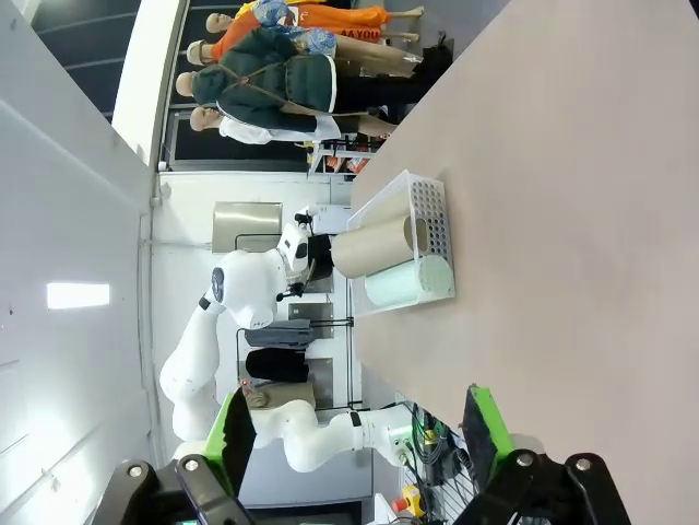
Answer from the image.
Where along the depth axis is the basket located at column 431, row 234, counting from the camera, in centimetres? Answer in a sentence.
Looking through the camera, the basket located at column 431, row 234 is about 59.7cm away.

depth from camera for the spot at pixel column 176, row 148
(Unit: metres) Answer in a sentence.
The range from the camera to the spot at pixel column 176, row 148 is 3.997m.

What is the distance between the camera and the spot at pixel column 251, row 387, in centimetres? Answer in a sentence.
Along the camera's viewing axis, the spot at pixel column 251, row 387 is 402.8cm out.

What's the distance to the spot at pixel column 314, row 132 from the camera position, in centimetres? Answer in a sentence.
The estimated depth of the spot at pixel column 314, row 132 from the camera is 234.7cm.

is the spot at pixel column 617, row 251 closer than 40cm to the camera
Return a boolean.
true

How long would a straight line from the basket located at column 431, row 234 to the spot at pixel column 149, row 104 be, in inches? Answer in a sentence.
distance from the basket located at column 431, row 234 to the spot at pixel column 149, row 104 is roughly 167.8in

